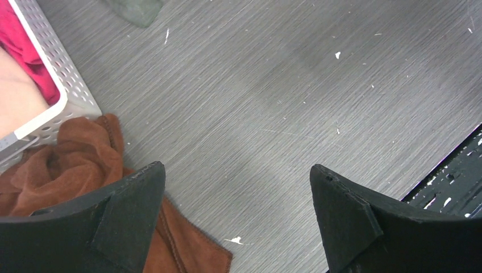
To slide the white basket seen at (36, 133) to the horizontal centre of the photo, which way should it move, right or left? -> right
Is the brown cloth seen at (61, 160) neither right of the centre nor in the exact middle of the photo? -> yes
